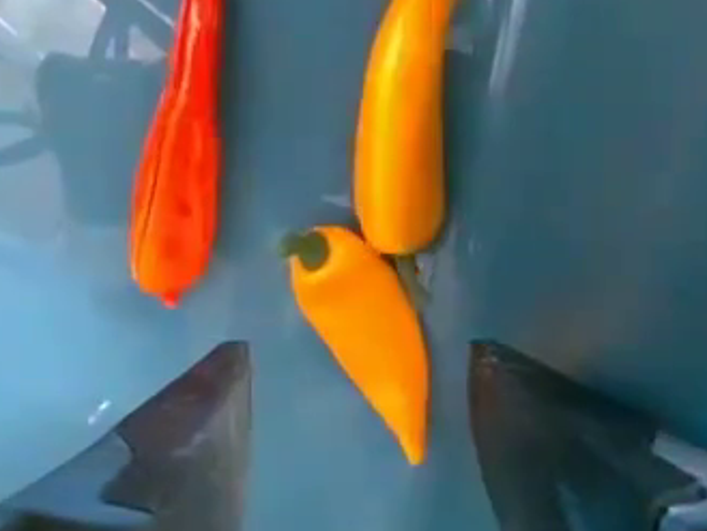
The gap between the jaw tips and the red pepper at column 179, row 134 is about 4.9 cm.
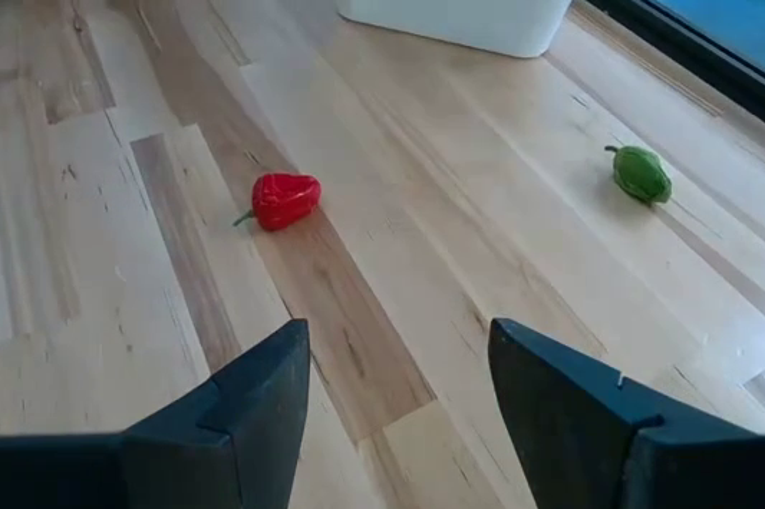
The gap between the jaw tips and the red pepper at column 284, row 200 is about 16.0 cm.
